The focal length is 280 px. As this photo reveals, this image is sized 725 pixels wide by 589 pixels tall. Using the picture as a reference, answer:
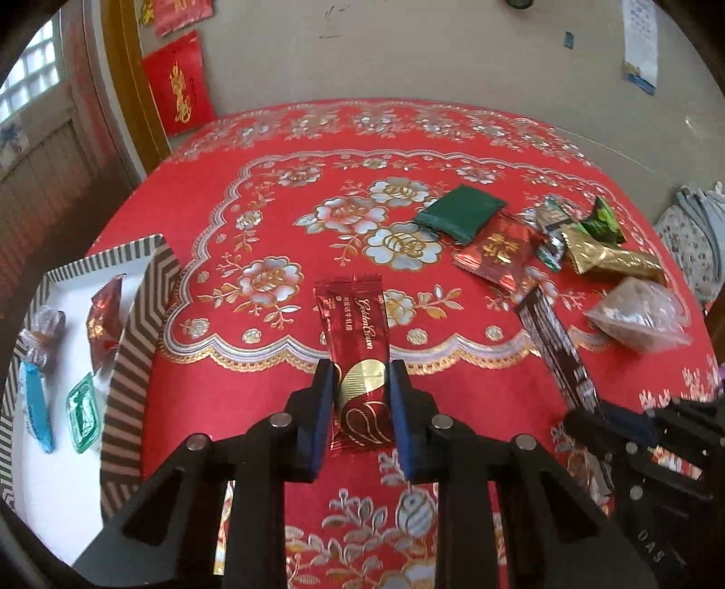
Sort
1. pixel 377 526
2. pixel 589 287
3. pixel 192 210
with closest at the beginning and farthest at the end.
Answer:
pixel 377 526 < pixel 589 287 < pixel 192 210

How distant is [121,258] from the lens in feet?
0.585

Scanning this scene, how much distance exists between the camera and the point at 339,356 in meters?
0.119

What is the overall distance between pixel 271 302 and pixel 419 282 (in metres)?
0.101

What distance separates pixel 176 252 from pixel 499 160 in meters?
0.399

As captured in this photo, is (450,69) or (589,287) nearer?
(589,287)

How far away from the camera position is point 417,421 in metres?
0.080

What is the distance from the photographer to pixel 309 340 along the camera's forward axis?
0.537ft

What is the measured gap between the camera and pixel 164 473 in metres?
0.049

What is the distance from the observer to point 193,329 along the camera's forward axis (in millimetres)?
168

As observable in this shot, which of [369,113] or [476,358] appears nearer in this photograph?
[476,358]

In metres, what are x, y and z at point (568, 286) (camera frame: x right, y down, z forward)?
(0.175, -0.011, 0.183)

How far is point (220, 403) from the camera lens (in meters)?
0.139

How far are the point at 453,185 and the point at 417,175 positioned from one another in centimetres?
4.0

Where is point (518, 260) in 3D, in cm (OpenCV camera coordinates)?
(11.3, -2.7, 17.4)

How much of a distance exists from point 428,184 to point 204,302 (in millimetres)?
234

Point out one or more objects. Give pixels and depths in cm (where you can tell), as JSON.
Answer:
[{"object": "tablecloth", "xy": [271, 407]}, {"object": "red wafer", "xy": [356, 357], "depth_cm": 12.0}]

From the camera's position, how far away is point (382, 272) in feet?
0.636
